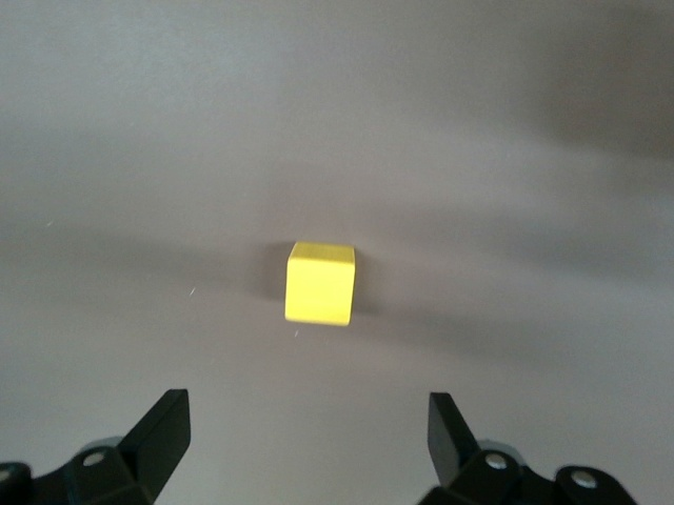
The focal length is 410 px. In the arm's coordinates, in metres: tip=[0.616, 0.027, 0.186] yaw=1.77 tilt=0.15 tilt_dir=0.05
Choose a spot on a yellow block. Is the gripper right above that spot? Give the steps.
Yellow block: at (321, 268)
Where the gripper would land: (327, 282)
Offset right in the picture ≈ -0.004 m
Offset up in the picture ≈ 0.011 m
Picture right, in the arm's axes = (cos(yaw), sin(yaw)) = (cos(1.77), sin(1.77)) = (-0.198, 0.980)
Picture up, in the arm's axes = (-sin(yaw), cos(yaw)) = (-0.980, -0.198)
Move = offset right × picture right + offset up × picture up = -0.004 × (-0.198, 0.980) + 0.011 × (-0.980, -0.198) = (-0.010, -0.006) m
Goal = tip + move = (0.616, 0.027) + (-0.010, -0.006) = (0.606, 0.021) m
Distance to move = √((-0.010)² + (-0.006)²) = 0.012 m
Lined up (within 0.02 m)? 0.012 < 0.02, so yes
